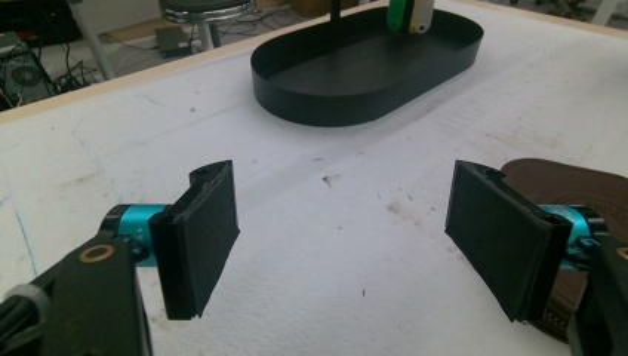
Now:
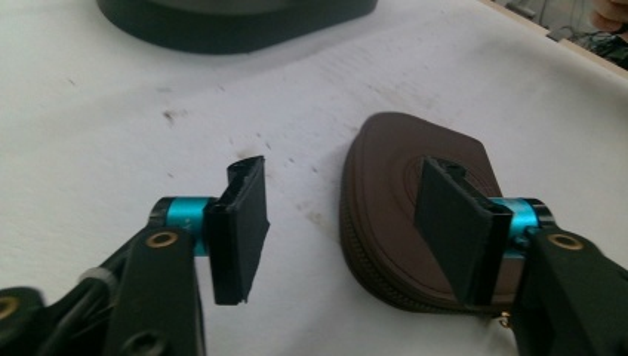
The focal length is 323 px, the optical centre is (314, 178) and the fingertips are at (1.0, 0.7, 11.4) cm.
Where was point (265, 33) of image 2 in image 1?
[387, 102]
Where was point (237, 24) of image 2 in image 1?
[366, 99]
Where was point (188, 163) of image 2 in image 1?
[351, 217]
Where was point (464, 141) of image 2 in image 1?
[599, 177]
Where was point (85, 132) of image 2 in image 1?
[272, 198]
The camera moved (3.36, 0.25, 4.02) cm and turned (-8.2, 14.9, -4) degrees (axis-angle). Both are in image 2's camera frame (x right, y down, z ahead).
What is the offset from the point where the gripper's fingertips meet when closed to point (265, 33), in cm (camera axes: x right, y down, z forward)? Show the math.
In image 1: (387, 102)
Lens distortion: small
With the camera's turn undone = (387, 102) rotated by (8.2, -14.9, 4) degrees = (310, 56)
Parallax in x = 310 - 265 = 45 px
Pixels from centre = 310 - 314 = -4 px
Depth = (focal length * move right - pixels from centre * move ahead) / parallax = (323 * 3.36 - (-4) * 4.02) / 45 = (1085.28 - (-16.08)) / 45 = 1101.36 / 45 = 24.5 cm
Right of the camera = (x - centre x) * depth / focal length = (265 - 314) * 24.5 / 323 = -3.7 cm
Down from the camera = (y - centre y) * depth / focal length = (33 - 178) * 24.5 / 323 = -11.0 cm
From the fingertips = (right, down, depth) - fingertips = (-3.7, -11.0, 24.5) - (1.0, 0.7, 11.4) = (-4.7, -11.7, 13.1) cm
Would closing now pinch that exact spot? no
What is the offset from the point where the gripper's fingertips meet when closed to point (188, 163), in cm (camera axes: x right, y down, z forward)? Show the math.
In image 1: (351, 217)
Lens distortion: small
With the camera's turn undone = (351, 217) rotated by (8.2, -14.9, 4) degrees = (265, 170)
Parallax in x = 265 - 188 = 77 px
Pixels from centre = 265 - 314 = -49 px
Depth = (focal length * move right - pixels from centre * move ahead) / parallax = (323 * 3.36 - (-49) * 4.02) / 77 = (1085.28 - (-196.98)) / 77 = 1282.26 / 77 = 16.7 cm
Right of the camera = (x - centre x) * depth / focal length = (188 - 314) * 16.7 / 323 = -6.5 cm
Down from the camera = (y - centre y) * depth / focal length = (163 - 178) * 16.7 / 323 = -0.8 cm
From the fingertips = (right, down, depth) - fingertips = (-6.5, -0.8, 16.7) - (1.0, 0.7, 11.4) = (-7.5, -1.5, 5.3) cm
Would closing now pinch that exact spot? no
